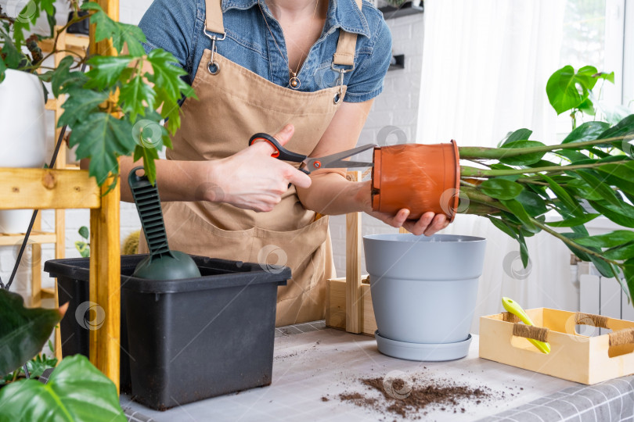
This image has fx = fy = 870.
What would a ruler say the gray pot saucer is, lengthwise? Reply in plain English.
I'd say 0.15 m.
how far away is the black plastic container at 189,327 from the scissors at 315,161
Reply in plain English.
0.48 m
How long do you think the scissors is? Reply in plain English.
That's around 0.23 m.
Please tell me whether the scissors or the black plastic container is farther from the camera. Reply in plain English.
That's the scissors.
